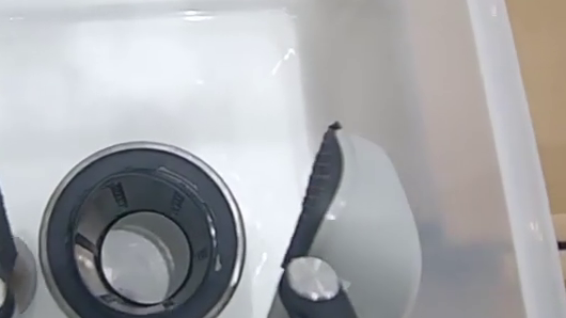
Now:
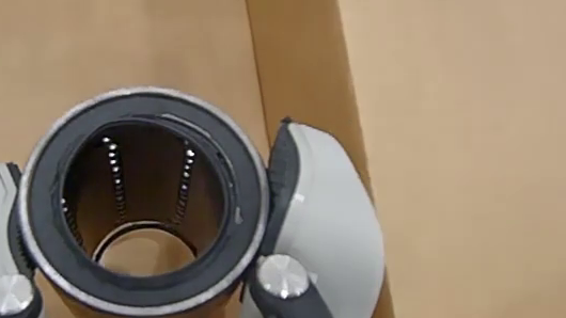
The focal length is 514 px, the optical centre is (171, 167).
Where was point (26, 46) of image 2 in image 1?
out of view
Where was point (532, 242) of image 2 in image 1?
out of view
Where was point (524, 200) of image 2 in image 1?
out of view
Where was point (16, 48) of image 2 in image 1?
out of view
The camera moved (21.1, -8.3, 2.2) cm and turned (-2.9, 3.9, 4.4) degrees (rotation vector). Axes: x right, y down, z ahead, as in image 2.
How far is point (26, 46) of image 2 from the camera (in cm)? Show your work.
Match in image 1: out of view, so can't triangulate
Estimated depth ≈ 21.2 cm
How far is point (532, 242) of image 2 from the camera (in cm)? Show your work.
Match in image 1: out of view, so can't triangulate
Estimated depth ≈ 17.1 cm
